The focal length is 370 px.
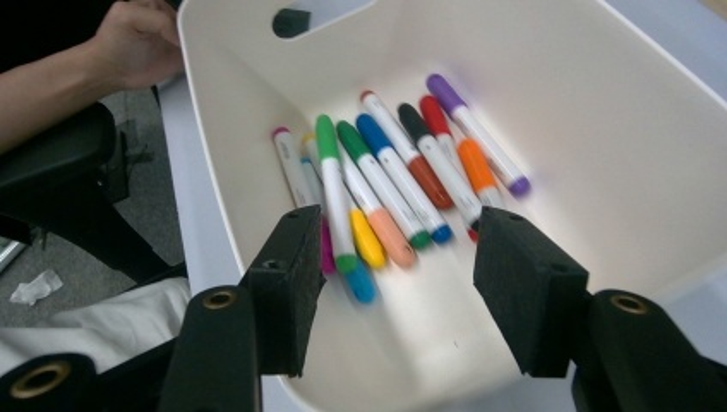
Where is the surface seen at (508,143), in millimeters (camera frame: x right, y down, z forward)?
(112, -48, 288)

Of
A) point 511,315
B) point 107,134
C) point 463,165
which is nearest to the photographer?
point 511,315

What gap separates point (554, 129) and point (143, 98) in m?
1.62

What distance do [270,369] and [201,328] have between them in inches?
0.89

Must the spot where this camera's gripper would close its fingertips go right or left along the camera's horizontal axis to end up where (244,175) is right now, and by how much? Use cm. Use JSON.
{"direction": "left", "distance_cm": 7.0}

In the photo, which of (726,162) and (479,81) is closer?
(726,162)

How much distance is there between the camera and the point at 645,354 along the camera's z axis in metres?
0.06

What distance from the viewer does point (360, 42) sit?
11.66 inches

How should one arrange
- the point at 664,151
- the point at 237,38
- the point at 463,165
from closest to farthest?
the point at 664,151 → the point at 237,38 → the point at 463,165

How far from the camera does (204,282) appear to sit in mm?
299

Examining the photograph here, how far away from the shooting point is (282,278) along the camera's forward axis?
7.2 cm

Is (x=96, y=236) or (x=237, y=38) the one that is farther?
(x=96, y=236)

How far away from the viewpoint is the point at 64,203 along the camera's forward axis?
1.346ft

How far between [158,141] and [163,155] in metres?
0.08

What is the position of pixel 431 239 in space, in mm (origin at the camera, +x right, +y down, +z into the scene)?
(48, 24, 265)

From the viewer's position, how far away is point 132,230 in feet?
1.69

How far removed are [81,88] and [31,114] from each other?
4.8 centimetres

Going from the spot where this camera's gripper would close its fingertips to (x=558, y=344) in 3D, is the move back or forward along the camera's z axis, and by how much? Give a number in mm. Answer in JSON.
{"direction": "back", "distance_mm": 38}

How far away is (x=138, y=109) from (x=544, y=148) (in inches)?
62.38

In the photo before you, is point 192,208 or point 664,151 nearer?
point 664,151

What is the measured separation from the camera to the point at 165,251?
1.12 m

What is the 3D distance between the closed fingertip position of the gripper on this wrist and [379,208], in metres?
0.16

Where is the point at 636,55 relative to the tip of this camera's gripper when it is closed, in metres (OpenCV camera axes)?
(0.110, -0.072, 0.048)

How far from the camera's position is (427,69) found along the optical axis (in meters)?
0.33

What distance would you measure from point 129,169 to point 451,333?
1.40m

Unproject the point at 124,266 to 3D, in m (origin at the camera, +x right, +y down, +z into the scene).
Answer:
(-0.351, 0.090, 0.544)

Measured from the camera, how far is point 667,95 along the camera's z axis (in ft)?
0.51
